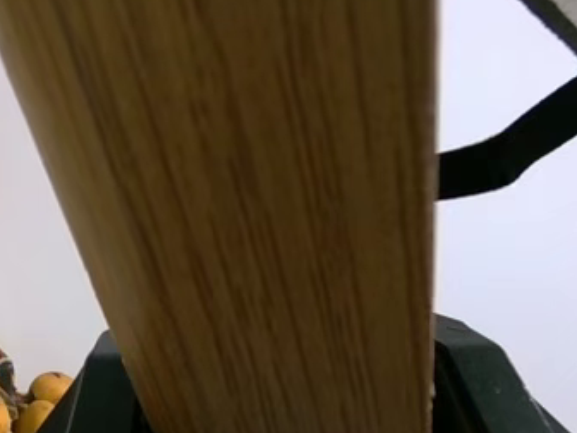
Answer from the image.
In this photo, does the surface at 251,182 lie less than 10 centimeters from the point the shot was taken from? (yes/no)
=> Yes
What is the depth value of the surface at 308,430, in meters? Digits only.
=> 0.061
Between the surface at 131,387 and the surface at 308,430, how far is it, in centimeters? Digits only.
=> 2.0
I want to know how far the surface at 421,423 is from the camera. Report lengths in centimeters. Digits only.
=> 6.1
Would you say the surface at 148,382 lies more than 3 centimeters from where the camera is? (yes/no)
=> Yes
